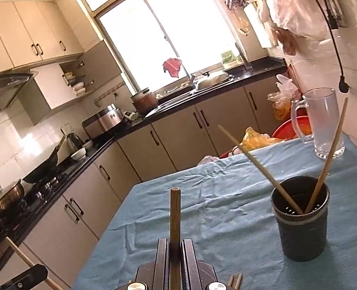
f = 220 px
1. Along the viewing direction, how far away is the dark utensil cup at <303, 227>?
217mm.
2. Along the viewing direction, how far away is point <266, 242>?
309mm.
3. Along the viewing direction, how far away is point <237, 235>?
352mm.
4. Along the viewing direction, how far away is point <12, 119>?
1445mm.
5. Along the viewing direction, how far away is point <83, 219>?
1183mm.
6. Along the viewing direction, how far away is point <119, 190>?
1603mm.
